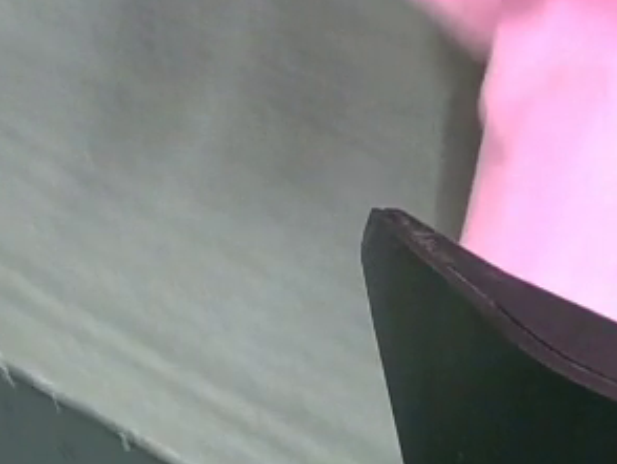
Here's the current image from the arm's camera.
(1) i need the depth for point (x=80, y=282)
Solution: 26.2 cm.
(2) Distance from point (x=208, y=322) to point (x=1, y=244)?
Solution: 7.3 cm.
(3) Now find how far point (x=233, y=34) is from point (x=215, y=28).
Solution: 0.6 cm.
